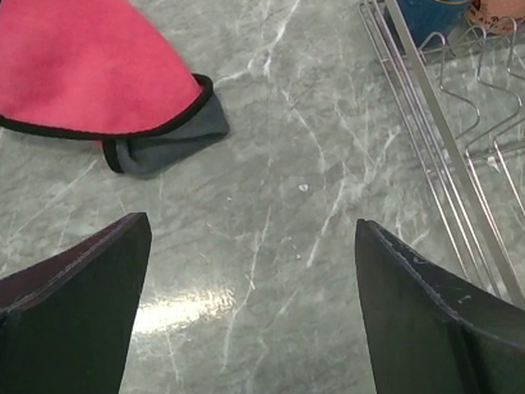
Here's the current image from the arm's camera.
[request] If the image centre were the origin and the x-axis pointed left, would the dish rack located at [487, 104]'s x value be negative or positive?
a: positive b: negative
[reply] b
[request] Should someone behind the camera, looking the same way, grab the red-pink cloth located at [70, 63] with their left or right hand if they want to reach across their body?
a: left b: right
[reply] b
